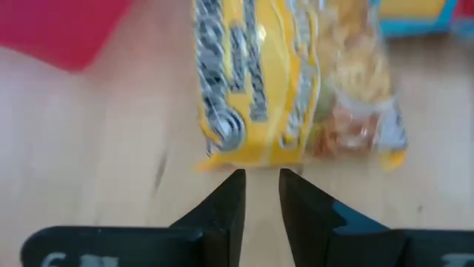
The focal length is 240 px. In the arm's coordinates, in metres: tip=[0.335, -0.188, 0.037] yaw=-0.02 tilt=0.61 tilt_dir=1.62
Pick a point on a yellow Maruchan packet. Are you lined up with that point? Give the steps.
Yellow Maruchan packet: at (298, 106)
Where the gripper would land, going straight down: (258, 184)
Error right in the image ≈ 0.019 m
Error up in the image ≈ 0.034 m
Image right, in the arm's axes = (cos(yaw), sin(yaw)) = (cos(-0.02), sin(-0.02)) = (1.000, -0.020)
Image up, in the arm's axes = (-sin(yaw), cos(yaw)) = (0.020, 1.000)
Move = error right × image right + error up × image up = 0.019 × (1.000, -0.020) + 0.034 × (0.020, 1.000) = (0.020, 0.034) m
New position = tip + move = (0.335, -0.188) + (0.020, 0.034) = (0.355, -0.154) m
Length of the move = √(0.020² + 0.034²) = 0.039 m
Lined up (within 0.02 m)? 0.039 ≥ 0.02, so no
